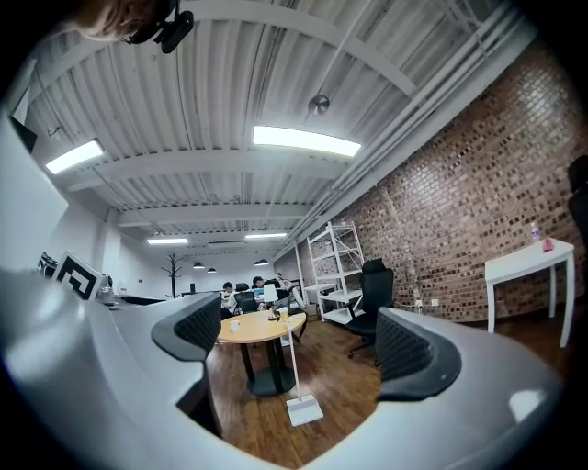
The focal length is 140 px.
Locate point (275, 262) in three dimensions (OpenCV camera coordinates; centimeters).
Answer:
(-90.0, 135.1, 584.0)

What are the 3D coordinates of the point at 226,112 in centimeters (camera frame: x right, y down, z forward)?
(-77.6, -133.4, 116.0)

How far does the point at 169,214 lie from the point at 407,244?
445.9cm

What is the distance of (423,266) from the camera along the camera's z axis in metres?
1.415

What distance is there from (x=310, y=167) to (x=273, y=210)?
152.3cm

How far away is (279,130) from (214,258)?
17.376 ft

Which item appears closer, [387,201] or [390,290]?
[390,290]

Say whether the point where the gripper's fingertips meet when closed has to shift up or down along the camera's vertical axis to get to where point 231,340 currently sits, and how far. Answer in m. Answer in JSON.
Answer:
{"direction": "down", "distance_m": 0.762}

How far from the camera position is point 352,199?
2624 millimetres

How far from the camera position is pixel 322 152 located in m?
2.032

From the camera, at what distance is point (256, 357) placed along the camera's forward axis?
1.536 metres

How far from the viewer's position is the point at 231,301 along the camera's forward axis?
2.665 metres

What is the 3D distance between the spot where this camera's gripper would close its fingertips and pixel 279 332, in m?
1.092

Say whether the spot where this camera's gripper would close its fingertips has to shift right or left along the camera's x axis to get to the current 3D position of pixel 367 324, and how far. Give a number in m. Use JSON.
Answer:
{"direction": "right", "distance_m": 0.799}

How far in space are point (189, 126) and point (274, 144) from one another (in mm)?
1138

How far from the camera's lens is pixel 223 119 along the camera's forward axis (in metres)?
1.234

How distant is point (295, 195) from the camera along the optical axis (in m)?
3.158

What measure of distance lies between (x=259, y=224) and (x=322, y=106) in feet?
12.690

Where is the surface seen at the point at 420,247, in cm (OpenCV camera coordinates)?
(164.0, 20.7, 145.9)

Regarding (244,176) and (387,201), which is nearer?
(387,201)

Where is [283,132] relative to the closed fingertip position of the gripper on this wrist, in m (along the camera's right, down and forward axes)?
(-0.102, -0.912, 0.939)

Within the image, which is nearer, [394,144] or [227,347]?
[394,144]

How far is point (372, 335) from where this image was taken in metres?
1.078

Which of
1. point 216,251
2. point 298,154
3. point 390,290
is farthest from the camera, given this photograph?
point 216,251

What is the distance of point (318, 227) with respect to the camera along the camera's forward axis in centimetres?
391.2

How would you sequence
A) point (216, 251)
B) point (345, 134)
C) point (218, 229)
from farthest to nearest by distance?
point (216, 251) > point (218, 229) > point (345, 134)

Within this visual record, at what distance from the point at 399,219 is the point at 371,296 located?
1.155 metres
